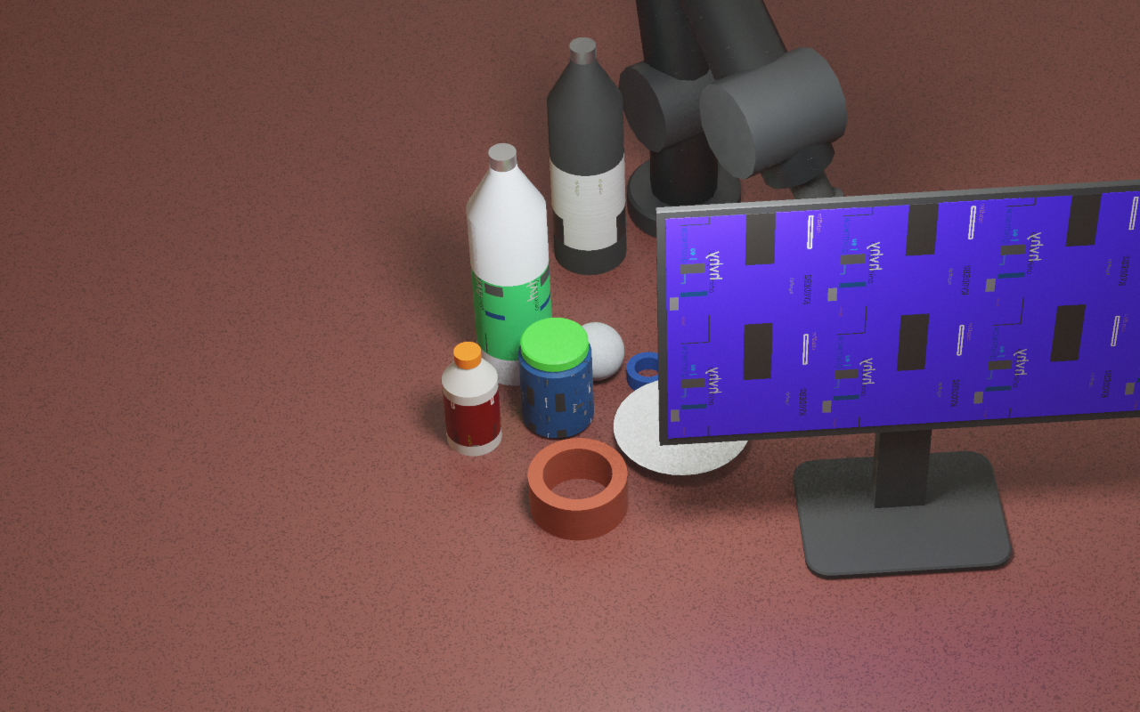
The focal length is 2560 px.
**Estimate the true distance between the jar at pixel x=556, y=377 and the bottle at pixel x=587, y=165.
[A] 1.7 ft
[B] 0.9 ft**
B

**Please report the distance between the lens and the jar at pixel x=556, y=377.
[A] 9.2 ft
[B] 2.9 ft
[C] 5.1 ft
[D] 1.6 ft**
A

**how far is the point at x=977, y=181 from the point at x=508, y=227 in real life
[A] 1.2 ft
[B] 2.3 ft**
B

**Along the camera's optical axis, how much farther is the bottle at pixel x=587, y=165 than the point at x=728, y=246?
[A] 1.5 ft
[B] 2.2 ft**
A

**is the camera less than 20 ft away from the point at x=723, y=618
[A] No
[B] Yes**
B

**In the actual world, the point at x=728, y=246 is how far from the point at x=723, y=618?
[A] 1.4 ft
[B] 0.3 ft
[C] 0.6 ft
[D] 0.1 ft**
A

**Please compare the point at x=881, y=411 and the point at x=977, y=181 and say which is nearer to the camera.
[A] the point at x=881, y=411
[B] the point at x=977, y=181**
A

